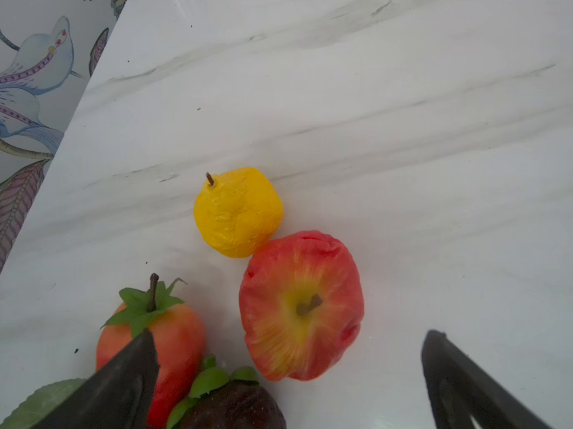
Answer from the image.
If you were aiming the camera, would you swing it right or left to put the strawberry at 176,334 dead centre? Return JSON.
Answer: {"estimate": "left"}
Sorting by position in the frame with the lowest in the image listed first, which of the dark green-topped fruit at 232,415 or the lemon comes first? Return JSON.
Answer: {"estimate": "the dark green-topped fruit"}
